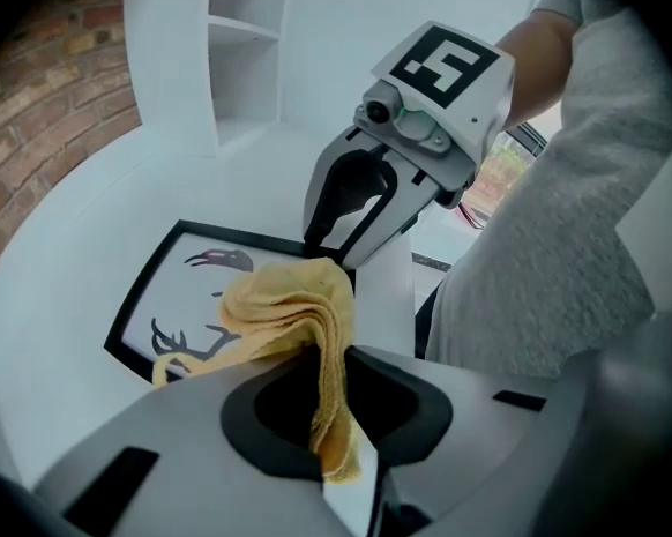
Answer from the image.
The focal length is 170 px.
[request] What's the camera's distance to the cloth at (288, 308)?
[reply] Approximately 10 cm.
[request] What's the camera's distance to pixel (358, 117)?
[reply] Approximately 12 cm.
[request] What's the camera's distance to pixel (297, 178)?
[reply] Approximately 25 cm.
